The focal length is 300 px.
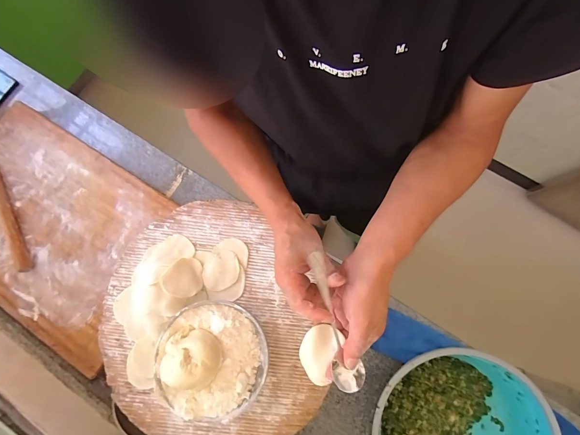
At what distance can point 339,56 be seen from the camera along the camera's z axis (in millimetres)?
257

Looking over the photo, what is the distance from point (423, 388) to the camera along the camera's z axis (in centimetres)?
53.5

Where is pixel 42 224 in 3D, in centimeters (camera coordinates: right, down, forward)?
(-55.9, 1.6, 71.3)

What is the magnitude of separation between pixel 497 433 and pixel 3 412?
33.91 inches

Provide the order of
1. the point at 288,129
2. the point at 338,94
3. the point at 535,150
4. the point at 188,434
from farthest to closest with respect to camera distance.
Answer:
the point at 535,150
the point at 188,434
the point at 288,129
the point at 338,94

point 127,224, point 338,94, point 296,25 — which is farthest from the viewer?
point 127,224

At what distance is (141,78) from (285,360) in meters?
1.946

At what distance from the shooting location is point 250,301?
53.4cm

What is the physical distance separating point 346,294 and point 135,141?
0.669 m

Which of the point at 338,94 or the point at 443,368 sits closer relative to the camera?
the point at 338,94

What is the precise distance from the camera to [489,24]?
22.8 centimetres

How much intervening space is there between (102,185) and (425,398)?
0.807 m

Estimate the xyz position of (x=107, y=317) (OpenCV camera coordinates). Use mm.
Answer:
(-324, 179, 550)

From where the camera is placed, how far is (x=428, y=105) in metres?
0.310

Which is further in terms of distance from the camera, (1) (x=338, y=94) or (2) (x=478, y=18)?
(1) (x=338, y=94)

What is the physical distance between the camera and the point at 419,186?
1.179ft

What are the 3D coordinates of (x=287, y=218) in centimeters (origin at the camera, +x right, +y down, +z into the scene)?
(-0.2, 0.2, 39.1)

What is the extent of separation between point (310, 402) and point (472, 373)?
0.324 metres

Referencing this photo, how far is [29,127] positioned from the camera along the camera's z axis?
76.7 cm

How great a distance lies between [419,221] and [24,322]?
2.706 feet

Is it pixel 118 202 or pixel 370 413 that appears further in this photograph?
pixel 118 202

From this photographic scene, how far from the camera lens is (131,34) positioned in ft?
5.776
